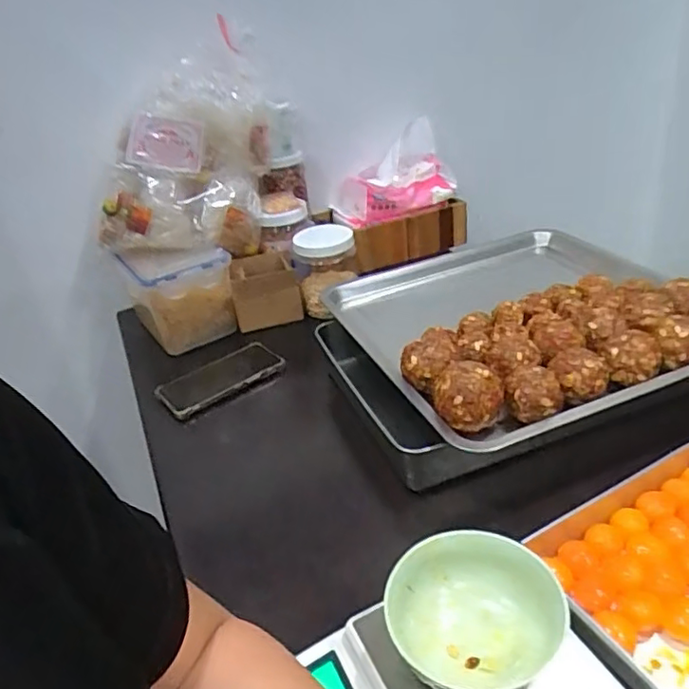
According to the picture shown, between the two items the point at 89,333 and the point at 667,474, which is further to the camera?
the point at 89,333

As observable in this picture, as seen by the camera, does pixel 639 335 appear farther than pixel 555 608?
Yes

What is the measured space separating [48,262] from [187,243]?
8.79 inches

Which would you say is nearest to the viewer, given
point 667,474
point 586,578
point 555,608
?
point 555,608

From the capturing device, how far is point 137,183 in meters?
0.899

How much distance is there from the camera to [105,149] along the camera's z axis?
900 mm

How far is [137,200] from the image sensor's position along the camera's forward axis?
894mm

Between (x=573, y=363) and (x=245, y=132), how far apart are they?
2.020 ft

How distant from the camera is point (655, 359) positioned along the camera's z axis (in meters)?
0.586

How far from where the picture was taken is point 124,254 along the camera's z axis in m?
0.922

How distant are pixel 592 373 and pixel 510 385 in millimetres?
80

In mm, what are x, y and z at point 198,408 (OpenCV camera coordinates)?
(-188, 83, 772)

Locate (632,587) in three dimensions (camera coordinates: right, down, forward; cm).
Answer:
(22.5, 19.0, 46.7)

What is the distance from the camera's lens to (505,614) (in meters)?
0.406

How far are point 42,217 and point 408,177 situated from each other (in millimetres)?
652

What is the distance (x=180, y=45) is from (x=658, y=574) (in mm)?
928

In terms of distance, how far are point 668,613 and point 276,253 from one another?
2.376 ft

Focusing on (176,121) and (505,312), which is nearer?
(505,312)

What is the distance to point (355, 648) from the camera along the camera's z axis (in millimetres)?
437

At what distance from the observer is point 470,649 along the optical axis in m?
0.402

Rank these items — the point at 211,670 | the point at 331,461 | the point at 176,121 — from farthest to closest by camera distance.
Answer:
the point at 331,461 > the point at 176,121 > the point at 211,670

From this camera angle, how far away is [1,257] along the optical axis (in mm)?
928

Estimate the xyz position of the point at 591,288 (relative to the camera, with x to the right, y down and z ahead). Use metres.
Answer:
(0.301, -0.068, 0.729)
